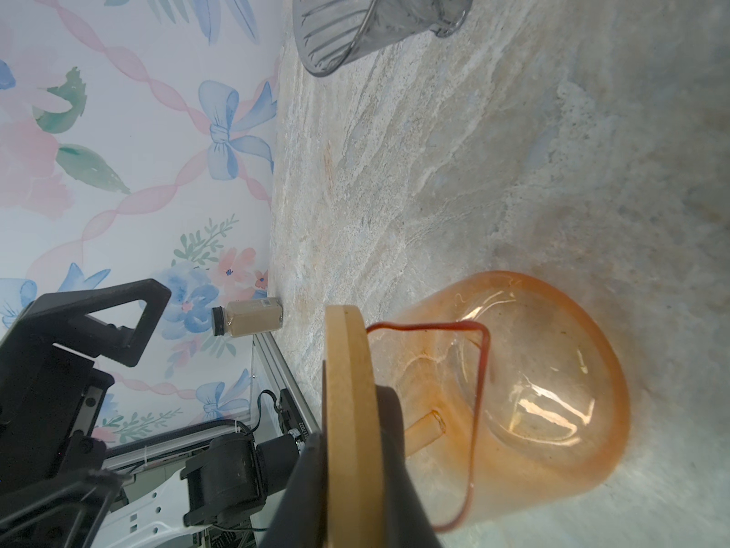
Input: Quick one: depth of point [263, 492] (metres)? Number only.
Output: 0.382
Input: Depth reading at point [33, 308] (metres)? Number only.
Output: 0.167
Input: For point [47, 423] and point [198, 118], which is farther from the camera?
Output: point [198, 118]
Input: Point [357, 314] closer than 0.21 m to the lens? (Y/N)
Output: Y
